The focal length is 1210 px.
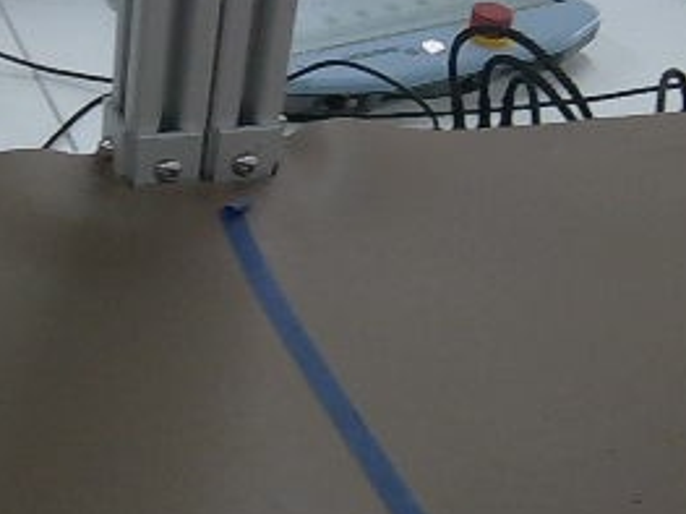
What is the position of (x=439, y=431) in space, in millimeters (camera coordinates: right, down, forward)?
(31, 56, 390)

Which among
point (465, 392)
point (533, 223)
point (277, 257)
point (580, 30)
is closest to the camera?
point (465, 392)

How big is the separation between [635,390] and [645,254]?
3.56 inches

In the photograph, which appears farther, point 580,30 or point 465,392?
point 580,30

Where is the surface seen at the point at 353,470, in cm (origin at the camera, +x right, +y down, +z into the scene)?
(0.3, 6.5, 36.8)

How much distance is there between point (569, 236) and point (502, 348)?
0.291 ft

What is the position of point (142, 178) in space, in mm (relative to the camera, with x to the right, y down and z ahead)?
(-77, -30, 458)

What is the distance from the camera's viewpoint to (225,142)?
0.46 meters

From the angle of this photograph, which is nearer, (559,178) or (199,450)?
(199,450)

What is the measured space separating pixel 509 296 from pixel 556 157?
0.382 ft

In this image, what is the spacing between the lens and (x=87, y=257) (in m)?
0.43

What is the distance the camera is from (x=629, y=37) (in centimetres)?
93.0

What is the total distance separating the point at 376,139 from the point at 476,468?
0.643 ft

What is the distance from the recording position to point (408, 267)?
460 mm

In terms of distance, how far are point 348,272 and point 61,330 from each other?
0.365 feet

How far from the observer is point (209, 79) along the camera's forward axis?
0.45m

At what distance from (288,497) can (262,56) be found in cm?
17.5

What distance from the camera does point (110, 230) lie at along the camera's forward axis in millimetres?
441

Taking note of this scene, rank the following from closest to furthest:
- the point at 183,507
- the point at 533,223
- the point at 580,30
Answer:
the point at 183,507 → the point at 533,223 → the point at 580,30

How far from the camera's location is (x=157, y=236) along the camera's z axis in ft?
1.46

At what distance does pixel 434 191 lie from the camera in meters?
0.51

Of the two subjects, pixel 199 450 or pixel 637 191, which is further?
pixel 637 191

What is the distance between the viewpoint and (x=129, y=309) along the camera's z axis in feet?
1.34
